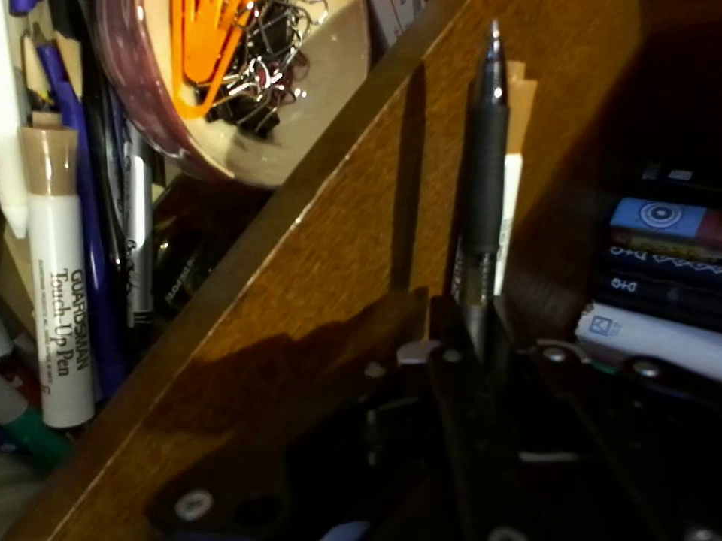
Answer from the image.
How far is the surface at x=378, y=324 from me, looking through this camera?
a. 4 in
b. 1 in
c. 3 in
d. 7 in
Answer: d
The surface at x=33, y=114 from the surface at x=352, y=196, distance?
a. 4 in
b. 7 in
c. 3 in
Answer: a
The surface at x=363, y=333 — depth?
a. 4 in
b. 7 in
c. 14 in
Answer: b
